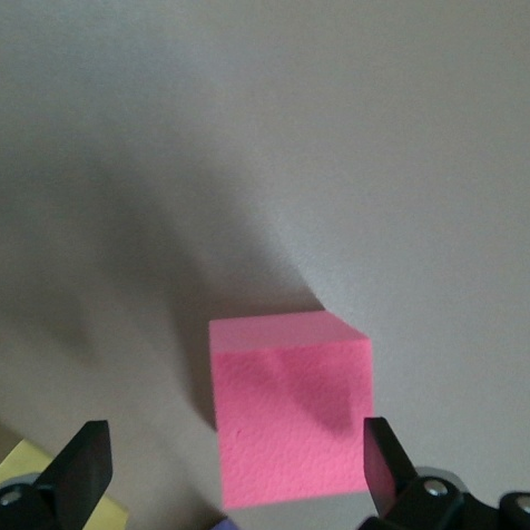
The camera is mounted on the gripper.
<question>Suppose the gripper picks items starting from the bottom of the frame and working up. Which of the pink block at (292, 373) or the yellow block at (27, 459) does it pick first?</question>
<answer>the yellow block</answer>
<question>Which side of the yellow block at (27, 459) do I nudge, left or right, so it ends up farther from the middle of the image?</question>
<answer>right</answer>
